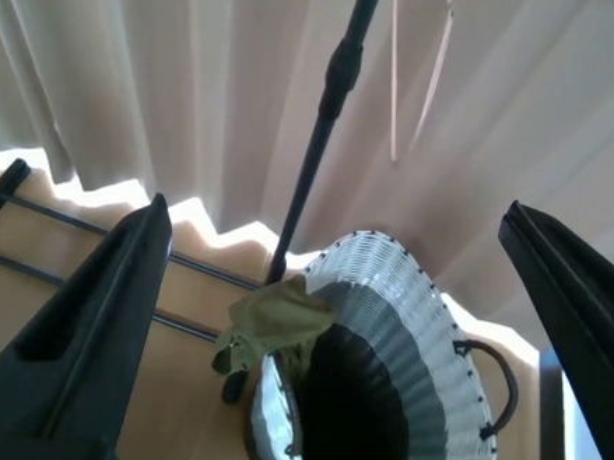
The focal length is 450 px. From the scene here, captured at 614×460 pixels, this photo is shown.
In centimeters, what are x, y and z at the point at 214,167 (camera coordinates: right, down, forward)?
(-21.5, -14.6, 105.9)

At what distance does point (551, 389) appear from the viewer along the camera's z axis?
1149 mm

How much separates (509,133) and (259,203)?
60.4cm

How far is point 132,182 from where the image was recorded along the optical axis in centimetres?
116.8

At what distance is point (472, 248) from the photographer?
1.089 metres

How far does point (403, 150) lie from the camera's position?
905 mm

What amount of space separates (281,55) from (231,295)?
59.1 cm

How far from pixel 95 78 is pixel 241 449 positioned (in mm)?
813

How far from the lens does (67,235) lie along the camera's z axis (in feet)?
3.572

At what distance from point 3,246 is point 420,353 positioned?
956 millimetres

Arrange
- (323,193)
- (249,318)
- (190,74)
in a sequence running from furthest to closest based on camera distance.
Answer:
(323,193) → (190,74) → (249,318)

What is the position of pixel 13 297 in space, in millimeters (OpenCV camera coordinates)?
(-654, 150, 998)

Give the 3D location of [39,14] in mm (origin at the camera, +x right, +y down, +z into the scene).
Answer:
(-454, -366, 767)

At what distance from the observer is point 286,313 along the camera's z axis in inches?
24.71

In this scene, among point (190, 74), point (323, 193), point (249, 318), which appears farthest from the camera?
point (323, 193)

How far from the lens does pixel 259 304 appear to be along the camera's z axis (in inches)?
24.79

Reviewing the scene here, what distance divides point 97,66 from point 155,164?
0.267 m

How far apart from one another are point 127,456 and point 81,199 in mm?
619

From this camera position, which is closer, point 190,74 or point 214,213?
point 190,74

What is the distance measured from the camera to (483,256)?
1093mm

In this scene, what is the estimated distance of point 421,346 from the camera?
820mm

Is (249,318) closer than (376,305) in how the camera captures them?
Yes
